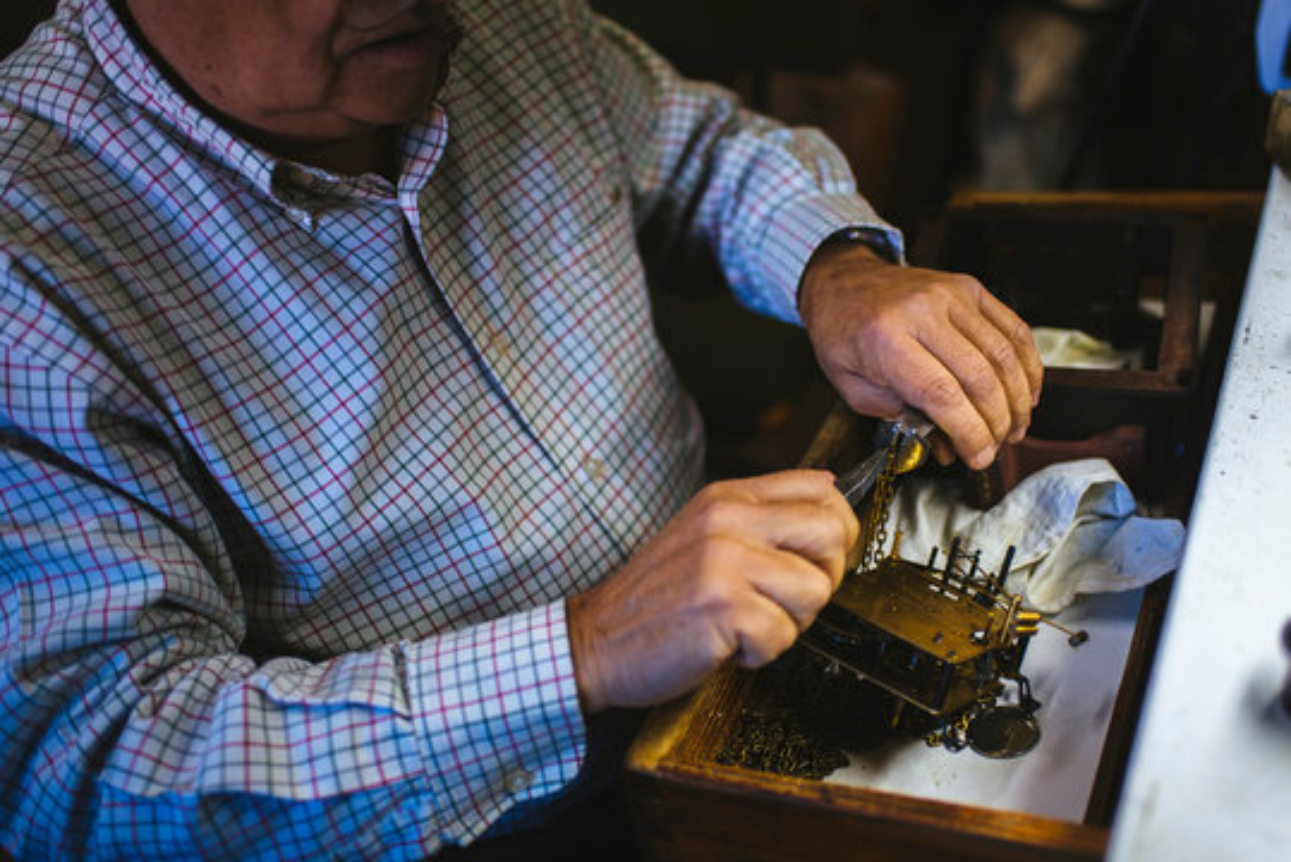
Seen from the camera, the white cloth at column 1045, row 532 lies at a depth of 71 cm.
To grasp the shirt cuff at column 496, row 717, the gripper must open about 9 cm.
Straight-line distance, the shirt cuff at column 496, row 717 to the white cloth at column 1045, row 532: 26 cm.
